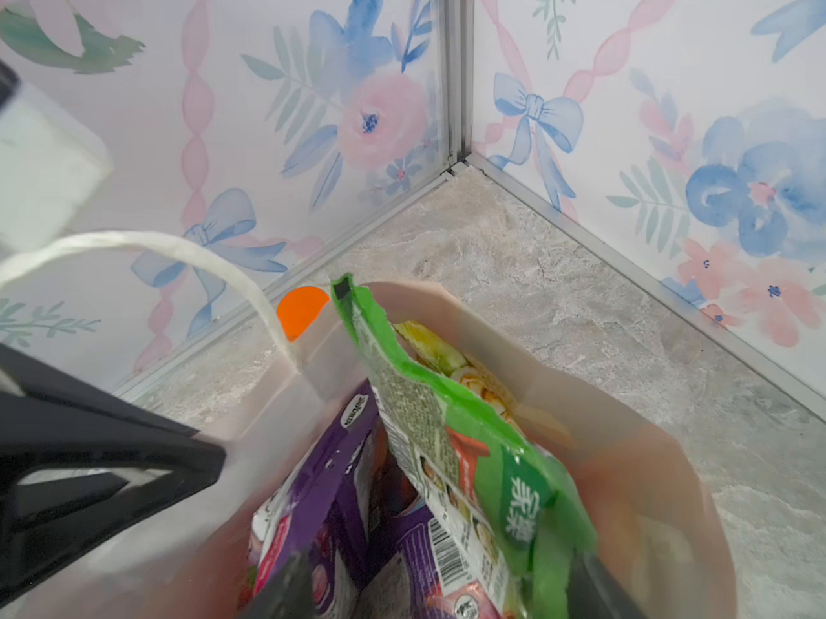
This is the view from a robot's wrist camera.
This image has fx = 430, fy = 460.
[request] If the gripper shifted slightly left, as seen from its camera, would its distance to the purple packet near (313, 519) become larger or smaller?
[reply] smaller
[request] If this photo were flipped left-to-right, would the purple packet near (313, 519) appear to the left or right of the green packet near (497, 489)?
[reply] right
[request] If the purple packet near (313, 519) is ranked as more distant from the camera than the green packet near (497, 489), is that ranking correct or wrong?
[reply] correct
[request] Would the purple packet near (313, 519) need a longer hook than the green packet near (497, 489) to pull it in to the camera?
[reply] yes
